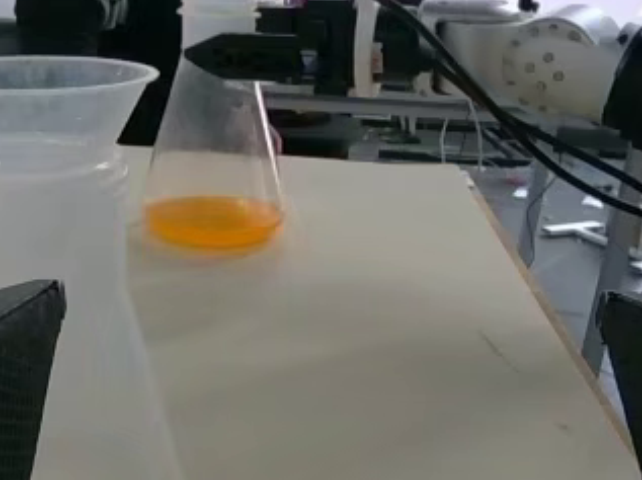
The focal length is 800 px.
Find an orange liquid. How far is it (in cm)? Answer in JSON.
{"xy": [201, 219], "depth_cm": 44.8}
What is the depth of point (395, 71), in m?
0.408
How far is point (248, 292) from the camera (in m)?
0.414
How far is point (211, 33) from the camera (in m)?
0.413
